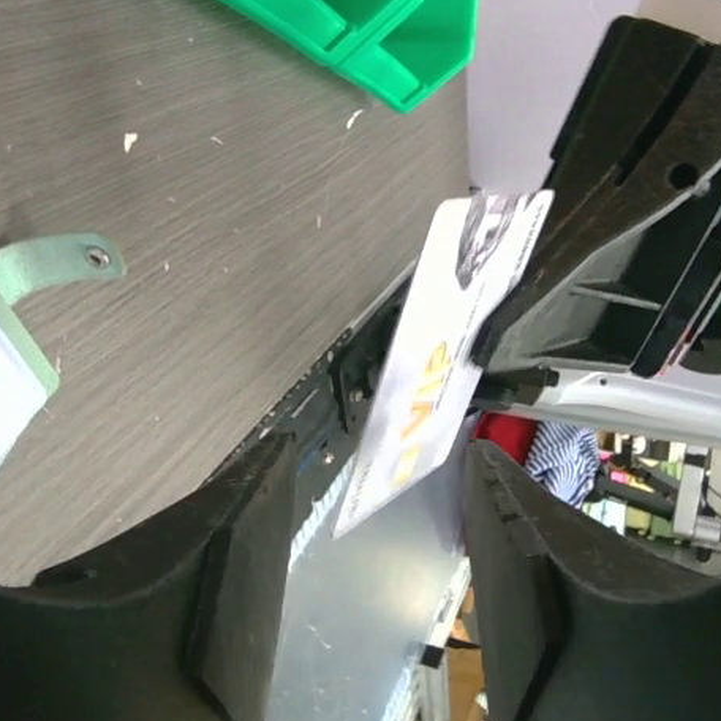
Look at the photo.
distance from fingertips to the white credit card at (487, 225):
2.2 inches
